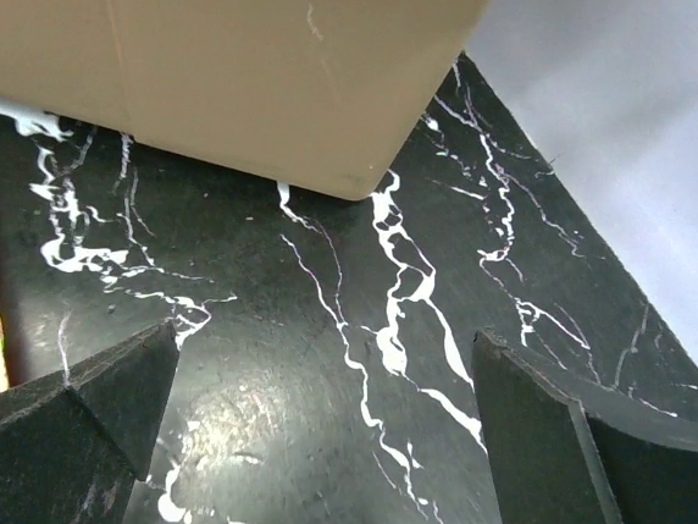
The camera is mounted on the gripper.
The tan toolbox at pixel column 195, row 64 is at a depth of 18.1 cm.
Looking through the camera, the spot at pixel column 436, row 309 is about 23.9 cm away.
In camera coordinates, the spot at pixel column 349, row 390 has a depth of 21.3 cm.
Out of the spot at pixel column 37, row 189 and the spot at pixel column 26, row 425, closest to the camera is the spot at pixel column 26, row 425.
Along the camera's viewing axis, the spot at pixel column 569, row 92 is 29.7 cm out.
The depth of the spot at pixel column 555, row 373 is 10.5 cm.
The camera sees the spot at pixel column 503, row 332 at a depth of 24.3 cm.
